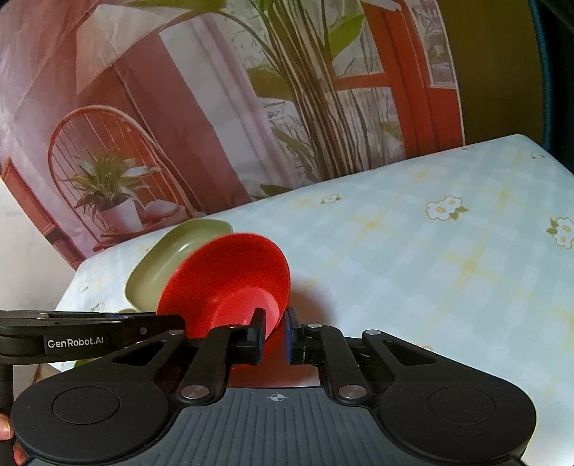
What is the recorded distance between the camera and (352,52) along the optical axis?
278 mm

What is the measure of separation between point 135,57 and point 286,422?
1.640 ft

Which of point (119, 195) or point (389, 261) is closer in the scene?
point (389, 261)

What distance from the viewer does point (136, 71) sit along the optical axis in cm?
33.2

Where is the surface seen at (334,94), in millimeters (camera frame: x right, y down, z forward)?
(85, -224, 331)

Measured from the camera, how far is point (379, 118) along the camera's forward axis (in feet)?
1.110

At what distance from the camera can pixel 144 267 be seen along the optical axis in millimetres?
343

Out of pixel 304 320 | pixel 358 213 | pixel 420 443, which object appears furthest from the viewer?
pixel 358 213

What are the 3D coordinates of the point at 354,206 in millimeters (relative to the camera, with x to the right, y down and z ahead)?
(93, -51, 298)

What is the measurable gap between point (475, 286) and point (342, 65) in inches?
12.51

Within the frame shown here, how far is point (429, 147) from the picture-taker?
34.5cm

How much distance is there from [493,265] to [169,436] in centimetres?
23.7

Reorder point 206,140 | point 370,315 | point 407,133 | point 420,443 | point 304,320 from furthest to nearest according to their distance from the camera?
point 206,140 → point 407,133 → point 304,320 → point 370,315 → point 420,443

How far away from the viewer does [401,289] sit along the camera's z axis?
0.642ft

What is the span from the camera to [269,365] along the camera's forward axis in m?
0.182

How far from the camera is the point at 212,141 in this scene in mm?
425

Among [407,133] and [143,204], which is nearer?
[407,133]

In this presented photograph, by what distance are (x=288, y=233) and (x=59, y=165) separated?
627mm

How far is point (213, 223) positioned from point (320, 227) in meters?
0.137

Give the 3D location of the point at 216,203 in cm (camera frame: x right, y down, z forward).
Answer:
(-11.7, -9.4, 52.6)

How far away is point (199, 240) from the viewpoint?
1.181 feet

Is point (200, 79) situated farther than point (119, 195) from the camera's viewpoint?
No

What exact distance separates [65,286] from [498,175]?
4.464 feet
